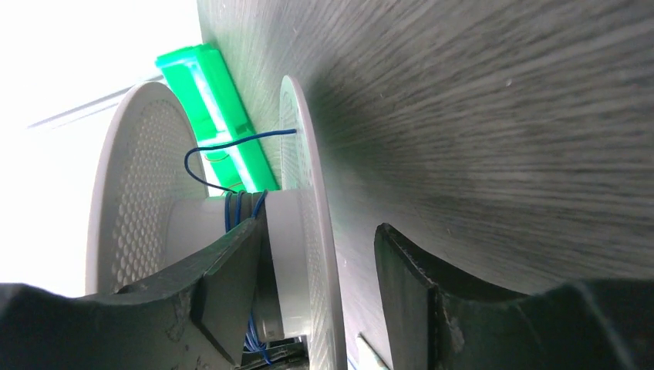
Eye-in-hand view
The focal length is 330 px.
- the point at x=409, y=233 depth from viewpoint: 0.156 m
- the point at x=265, y=321 depth from viewpoint: 0.188 m
- distance from the point at x=363, y=278 to the point at x=126, y=216: 0.200 m
- the point at x=363, y=278 camera depth: 0.286 m
- spatial distance the point at x=336, y=166 to the point at x=435, y=223: 0.092 m
